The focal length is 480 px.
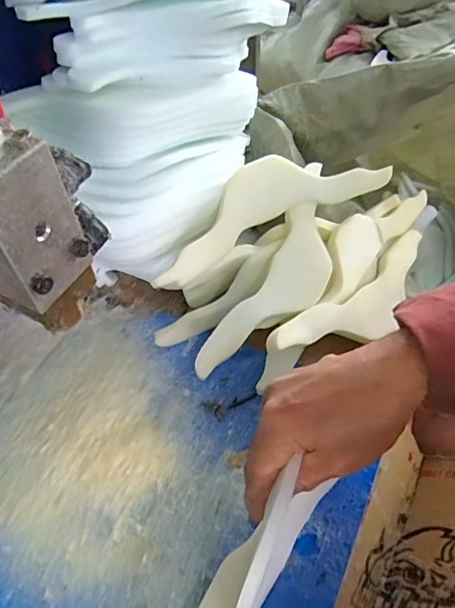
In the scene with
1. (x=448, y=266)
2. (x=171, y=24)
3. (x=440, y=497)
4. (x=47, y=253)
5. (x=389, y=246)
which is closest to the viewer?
(x=47, y=253)

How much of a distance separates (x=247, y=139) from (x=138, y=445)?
335 millimetres

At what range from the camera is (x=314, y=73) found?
6.494 feet

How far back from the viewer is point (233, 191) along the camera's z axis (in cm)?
45.5

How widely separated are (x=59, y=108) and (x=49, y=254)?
0.888 feet

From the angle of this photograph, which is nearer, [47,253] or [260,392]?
[47,253]

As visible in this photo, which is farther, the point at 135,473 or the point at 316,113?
the point at 316,113

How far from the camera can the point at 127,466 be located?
1.342ft

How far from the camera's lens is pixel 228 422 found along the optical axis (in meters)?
0.437

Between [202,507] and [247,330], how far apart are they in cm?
15.4

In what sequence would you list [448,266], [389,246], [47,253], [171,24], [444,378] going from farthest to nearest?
[448,266] → [389,246] → [171,24] → [444,378] → [47,253]

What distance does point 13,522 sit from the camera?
1.257ft

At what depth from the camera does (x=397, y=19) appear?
1757mm

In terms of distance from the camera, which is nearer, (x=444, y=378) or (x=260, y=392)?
(x=444, y=378)

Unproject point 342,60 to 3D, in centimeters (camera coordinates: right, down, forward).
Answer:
(45.2, -95.6, 188.5)

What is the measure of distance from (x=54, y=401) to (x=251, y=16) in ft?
1.263

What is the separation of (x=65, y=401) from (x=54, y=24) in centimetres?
32.4

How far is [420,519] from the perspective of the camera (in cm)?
45.2

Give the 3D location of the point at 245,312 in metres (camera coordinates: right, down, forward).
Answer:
(0.016, 0.008, 0.440)

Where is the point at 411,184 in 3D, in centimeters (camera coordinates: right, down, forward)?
(35.5, -23.0, 92.7)

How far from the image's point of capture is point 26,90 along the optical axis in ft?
1.412

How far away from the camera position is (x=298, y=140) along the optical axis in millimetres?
576

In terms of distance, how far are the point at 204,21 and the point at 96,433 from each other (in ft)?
1.178
